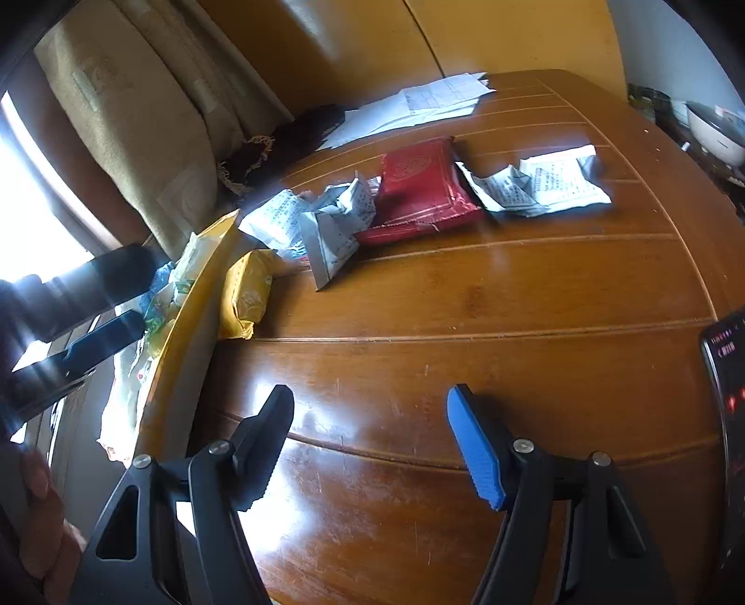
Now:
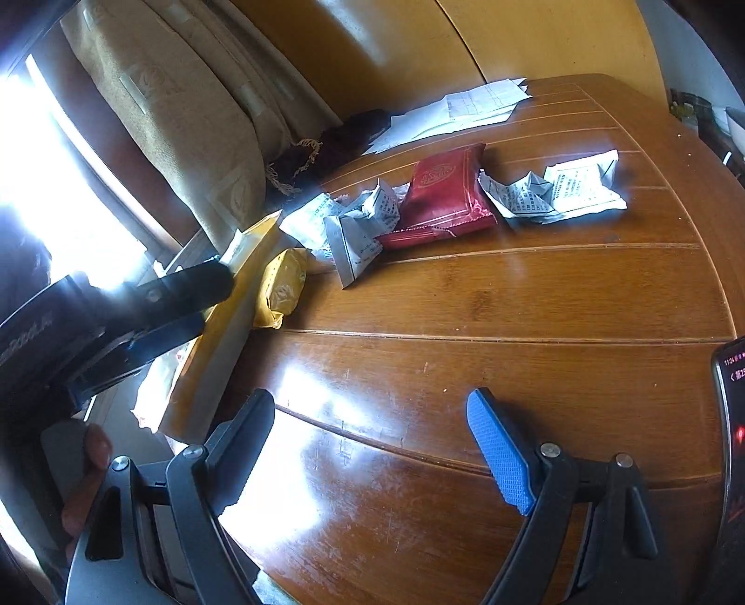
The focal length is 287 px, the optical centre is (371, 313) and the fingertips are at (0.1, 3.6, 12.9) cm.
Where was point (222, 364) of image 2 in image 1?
[190, 382]
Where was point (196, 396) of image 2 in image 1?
[167, 420]
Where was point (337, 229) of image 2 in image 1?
[313, 226]
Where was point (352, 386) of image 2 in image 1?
[345, 396]
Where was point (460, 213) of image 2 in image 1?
[442, 207]
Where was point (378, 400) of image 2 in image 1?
[379, 410]
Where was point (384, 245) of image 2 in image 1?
[361, 242]
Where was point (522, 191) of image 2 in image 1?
[507, 184]
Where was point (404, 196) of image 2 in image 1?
[377, 190]
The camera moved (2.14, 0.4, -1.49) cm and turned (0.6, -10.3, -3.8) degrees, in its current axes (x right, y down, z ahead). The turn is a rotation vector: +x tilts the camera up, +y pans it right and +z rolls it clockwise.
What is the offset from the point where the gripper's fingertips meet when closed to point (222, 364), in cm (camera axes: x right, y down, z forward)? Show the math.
In image 1: (190, 382)
Lens distortion: too large to triangulate
Estimated depth ≈ 23.3 cm
Right of the camera ≈ -13.6 cm
Down from the camera ≈ 4.6 cm
From the fingertips = (right, down, depth) - fingertips = (-13.6, 4.6, 23.3) - (0.1, 3.6, 12.9) = (-13.7, 1.0, 10.4) cm
Between the fingers? no
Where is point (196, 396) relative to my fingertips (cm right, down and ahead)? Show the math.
In image 1: (167, 420)
Lens distortion: too large to triangulate
Estimated depth ≈ 20.3 cm
Right of the camera ≈ -14.9 cm
Down from the camera ≈ 7.1 cm
From the fingertips = (right, down, depth) - fingertips = (-14.9, 7.1, 20.3) - (0.1, 3.6, 12.9) = (-15.0, 3.5, 7.4) cm
Between the fingers? no
